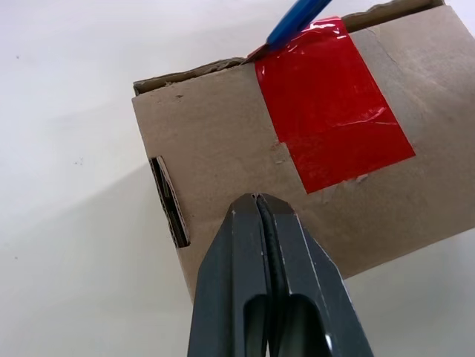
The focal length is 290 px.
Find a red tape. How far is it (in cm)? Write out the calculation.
Location: (331, 103)
Edges: (290, 41), (362, 174)
Size in pixels = √((362 - 290)² + (174 - 41)²) = 151 px
True size ≈ 6.3 cm
Depth = focal length · true size / size in pixels = 290 · 6.3 / 151 = 12.1 cm
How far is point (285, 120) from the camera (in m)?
0.114
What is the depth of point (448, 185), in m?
0.107
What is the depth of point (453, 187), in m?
0.107
